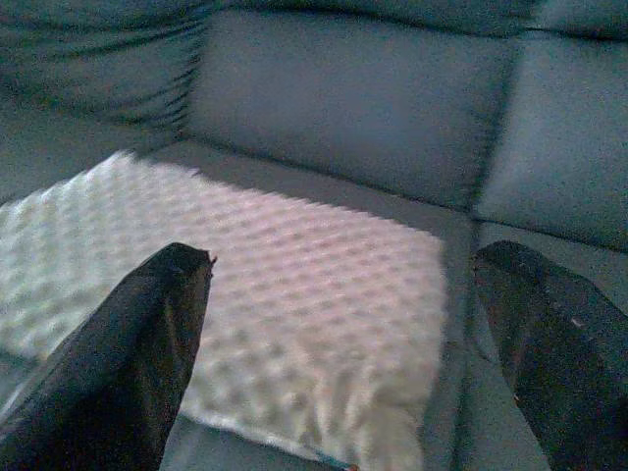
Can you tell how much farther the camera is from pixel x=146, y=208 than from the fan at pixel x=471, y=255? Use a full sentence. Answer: There isn't a fan in this view.
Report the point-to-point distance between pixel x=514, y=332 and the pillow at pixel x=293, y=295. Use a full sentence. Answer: The segment joining pixel x=514, y=332 and the pillow at pixel x=293, y=295 has a length of 248 millimeters.
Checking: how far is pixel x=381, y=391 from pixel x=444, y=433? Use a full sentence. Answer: The vector from pixel x=381, y=391 to pixel x=444, y=433 has a length of 91 millimeters.
